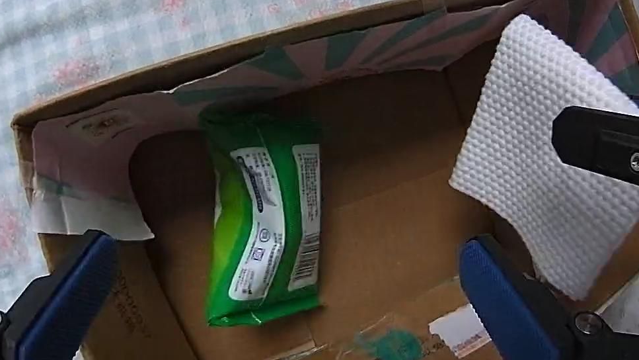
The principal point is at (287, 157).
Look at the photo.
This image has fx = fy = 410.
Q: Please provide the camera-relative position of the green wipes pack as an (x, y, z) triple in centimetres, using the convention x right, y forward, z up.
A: [-1.3, 19.7, -2.0]
